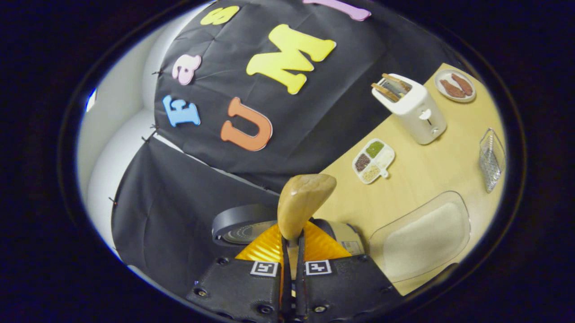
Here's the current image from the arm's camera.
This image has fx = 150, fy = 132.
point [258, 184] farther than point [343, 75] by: 18.5 in
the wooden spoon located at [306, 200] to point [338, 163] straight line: 25.3 in
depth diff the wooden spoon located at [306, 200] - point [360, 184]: -15.7 in
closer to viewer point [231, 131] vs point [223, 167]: point [231, 131]
